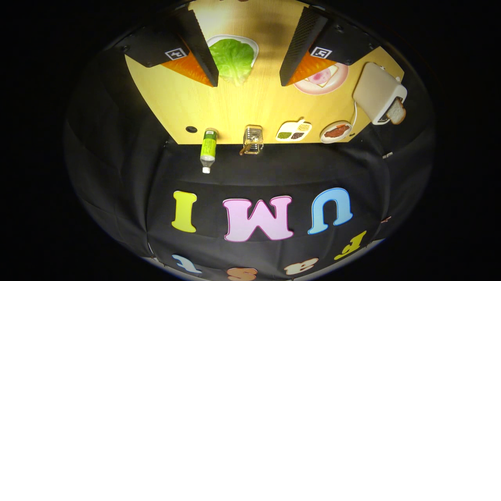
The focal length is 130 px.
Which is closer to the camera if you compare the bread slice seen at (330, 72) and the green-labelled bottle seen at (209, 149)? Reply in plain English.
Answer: The nearer to the camera, of the bread slice seen at (330, 72) and the green-labelled bottle seen at (209, 149), is the bread slice.
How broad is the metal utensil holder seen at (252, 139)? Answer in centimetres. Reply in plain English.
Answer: To fit around the metal utensil holder seen at (252, 139), the fingers should spread 8.5 centimeters.
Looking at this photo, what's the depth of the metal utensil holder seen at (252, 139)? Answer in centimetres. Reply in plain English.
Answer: The range from the camera to the metal utensil holder seen at (252, 139) is 52.7 centimeters.
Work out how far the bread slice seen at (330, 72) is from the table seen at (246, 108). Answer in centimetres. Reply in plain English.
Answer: The vector from the bread slice seen at (330, 72) to the table seen at (246, 108) has a length of 32.5 centimeters.
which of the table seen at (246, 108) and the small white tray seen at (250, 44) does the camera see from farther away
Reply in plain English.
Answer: Between the table seen at (246, 108) and the small white tray seen at (250, 44), the more distant from the lens is the table.
